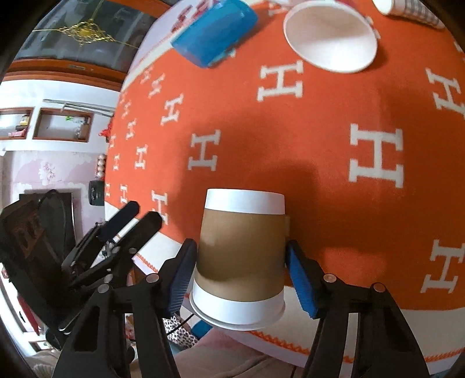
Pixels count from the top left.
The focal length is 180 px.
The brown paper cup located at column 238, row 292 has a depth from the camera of 0.091 m.
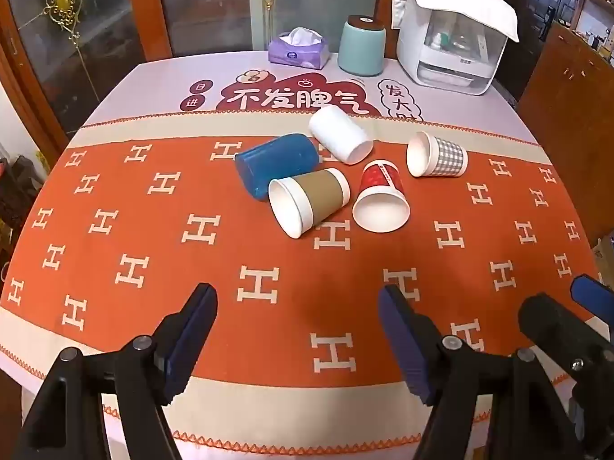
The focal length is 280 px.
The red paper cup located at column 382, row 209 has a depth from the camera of 0.345 m.
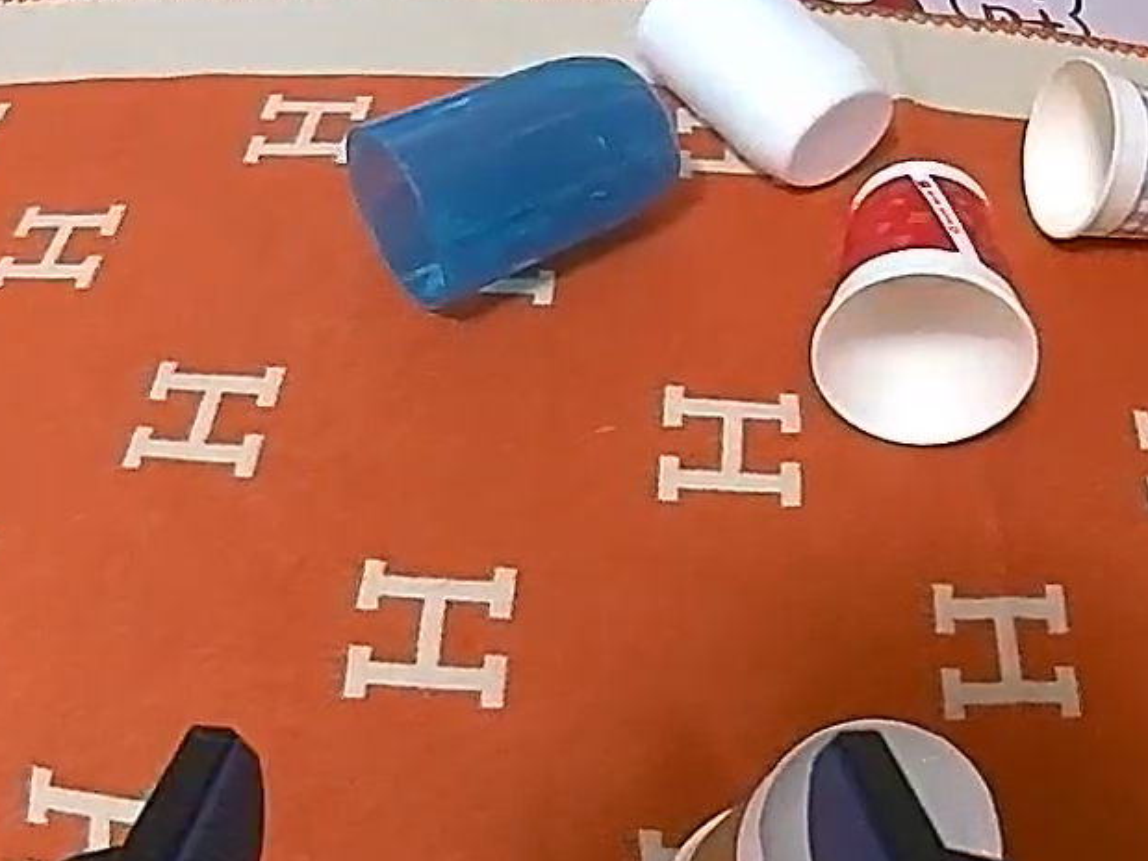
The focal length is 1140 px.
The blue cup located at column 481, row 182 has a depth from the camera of 0.370 m.
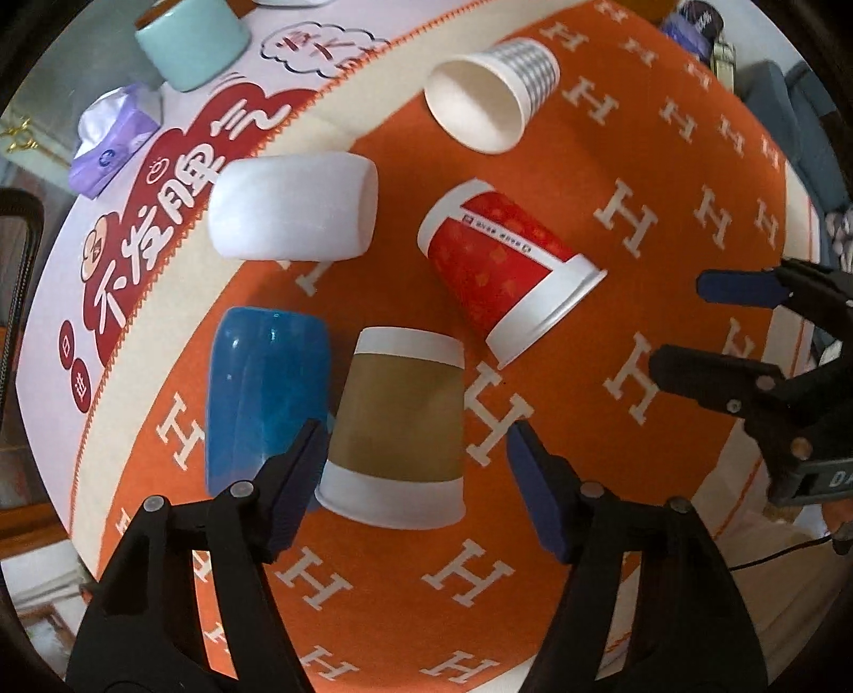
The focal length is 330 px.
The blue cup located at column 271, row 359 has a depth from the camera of 0.145 m.
